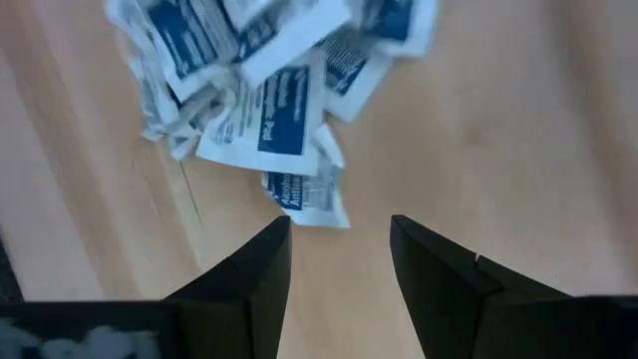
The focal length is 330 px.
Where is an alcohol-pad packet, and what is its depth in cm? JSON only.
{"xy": [400, 21], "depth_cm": 11.7}
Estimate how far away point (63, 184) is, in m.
0.188
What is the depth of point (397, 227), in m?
0.110
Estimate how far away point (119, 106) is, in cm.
16.8
